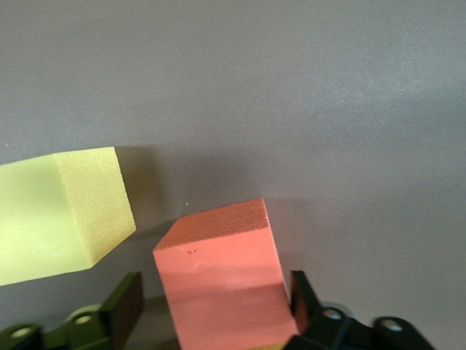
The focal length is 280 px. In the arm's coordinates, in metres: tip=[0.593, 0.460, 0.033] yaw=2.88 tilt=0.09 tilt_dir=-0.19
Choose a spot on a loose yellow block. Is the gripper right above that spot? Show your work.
Loose yellow block: at (58, 215)
Going straight down, the gripper lands at: (216, 278)
Offset right in the picture ≈ -0.074 m
Offset up in the picture ≈ 0.044 m
Picture right, in the arm's axes = (cos(yaw), sin(yaw)) = (cos(2.88), sin(2.88)) = (-0.966, 0.259)
Picture up, in the arm's axes = (-sin(yaw), cos(yaw)) = (-0.259, -0.966)
Move = offset right · picture right + offset up · picture up = -0.074 · (-0.966, 0.259) + 0.044 · (-0.259, -0.966) = (0.060, -0.062) m
Goal = tip + move = (0.593, 0.460) + (0.060, -0.062) = (0.653, 0.398) m
Length of the move = √(0.060² + (-0.062)²) = 0.086 m
Lined up (within 0.02 m)? 0.086 ≥ 0.02, so no
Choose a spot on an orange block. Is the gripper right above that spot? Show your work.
Orange block: at (218, 277)
Going straight down, the gripper lands at: (216, 278)
Offset right in the picture ≈ 0.005 m
Offset up in the picture ≈ 0.014 m
Picture right, in the arm's axes = (cos(yaw), sin(yaw)) = (cos(2.88), sin(2.88)) = (-0.966, 0.259)
Picture up, in the arm's axes = (-sin(yaw), cos(yaw)) = (-0.259, -0.966)
Move = offset right · picture right + offset up · picture up = 0.005 · (-0.966, 0.259) + 0.014 · (-0.259, -0.966) = (-0.008, -0.012) m
Goal = tip + move = (0.593, 0.460) + (-0.008, -0.012) = (0.585, 0.448) m
Length of the move = √((-0.008)² + (-0.012)²) = 0.014 m
Lined up (within 0.02 m)? 0.014 < 0.02, so yes
